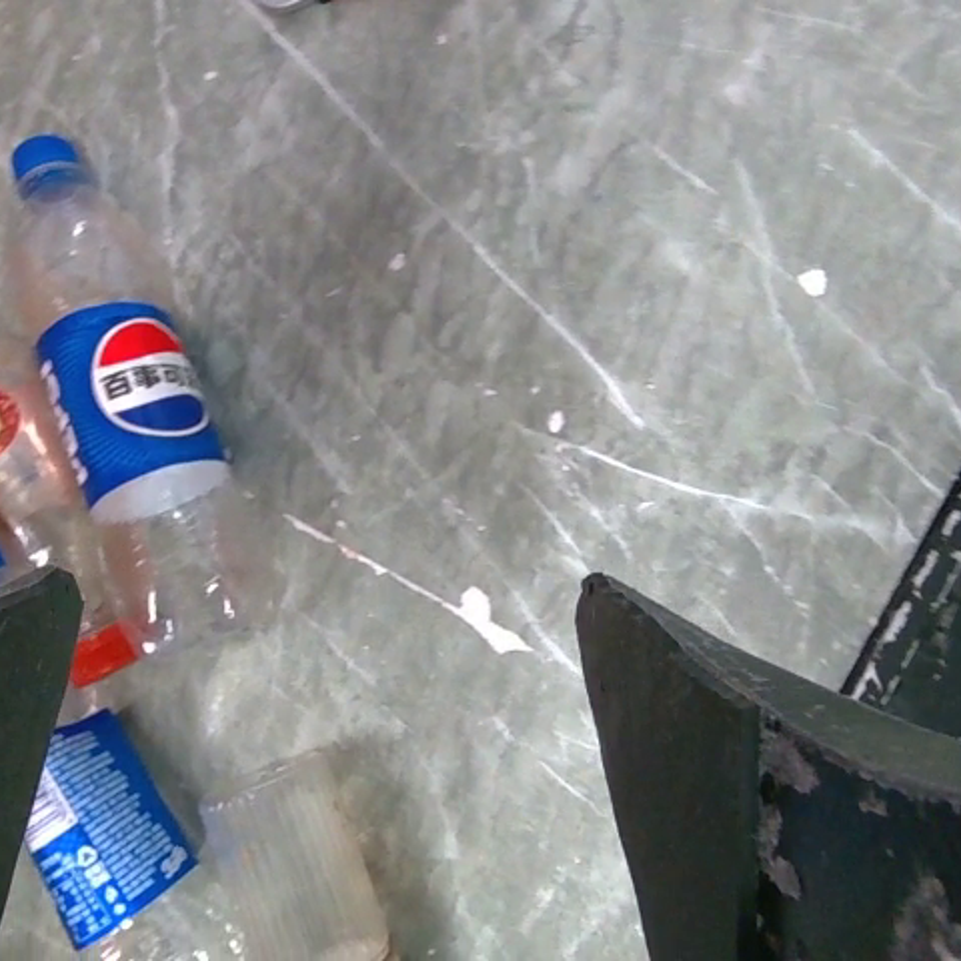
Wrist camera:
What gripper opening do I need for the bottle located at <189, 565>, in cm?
I'd estimate 5.5 cm.
